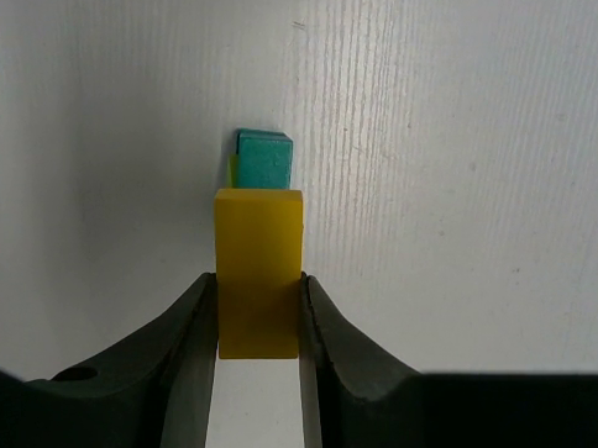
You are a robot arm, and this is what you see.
the surface at 594,178 → the surface at 225,230 length - 23.9 cm.
closest between the surface at 505,110 and the surface at 592,401 - The surface at 592,401.
proximity winner the surface at 142,368 vs the surface at 89,346 - The surface at 142,368.
the surface at 594,178 z-depth - 28.0 cm.
the surface at 370,95 distance from the surface at 505,110 - 7.5 cm.
estimated depth of the surface at 225,230 - 13.8 cm.
estimated depth of the surface at 370,95 - 25.6 cm.
